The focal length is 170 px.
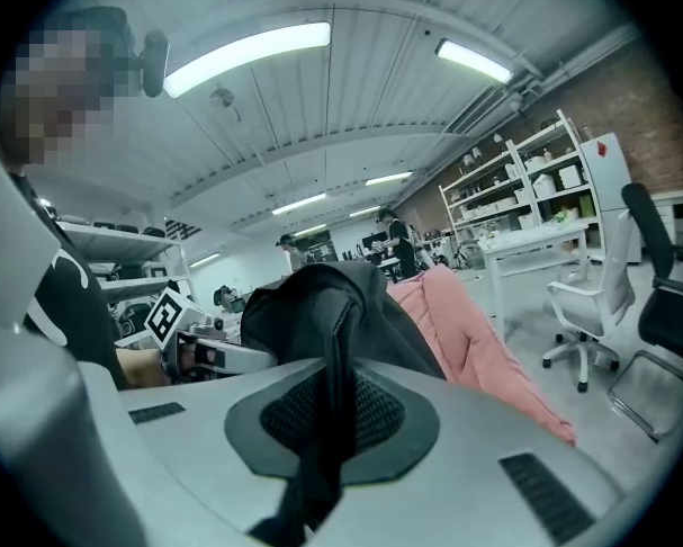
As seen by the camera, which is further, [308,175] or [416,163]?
[416,163]

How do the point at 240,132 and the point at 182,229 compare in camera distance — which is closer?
the point at 240,132

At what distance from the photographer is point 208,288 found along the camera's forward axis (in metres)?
4.036

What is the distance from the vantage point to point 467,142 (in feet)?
8.683

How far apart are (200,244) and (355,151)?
4568 mm

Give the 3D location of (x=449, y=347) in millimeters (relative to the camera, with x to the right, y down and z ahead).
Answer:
(398, 270, 537)

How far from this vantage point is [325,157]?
271.1 cm

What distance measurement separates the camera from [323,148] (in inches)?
87.89

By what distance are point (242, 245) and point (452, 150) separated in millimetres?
5980

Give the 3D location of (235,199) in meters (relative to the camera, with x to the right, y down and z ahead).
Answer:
(-2.146, -1.509, 2.954)

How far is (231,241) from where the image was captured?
419.8 cm

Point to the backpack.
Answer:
[336, 324]

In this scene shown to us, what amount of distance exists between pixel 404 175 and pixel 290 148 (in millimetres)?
2766

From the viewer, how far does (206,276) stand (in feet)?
13.283

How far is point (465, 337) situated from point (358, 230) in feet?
15.448

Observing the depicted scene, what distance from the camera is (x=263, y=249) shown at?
14.541 ft

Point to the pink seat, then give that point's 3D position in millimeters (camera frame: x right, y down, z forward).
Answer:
(470, 337), at (427, 208, 463)

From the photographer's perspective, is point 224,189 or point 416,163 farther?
point 416,163

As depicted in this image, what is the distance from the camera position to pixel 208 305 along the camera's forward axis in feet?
13.116
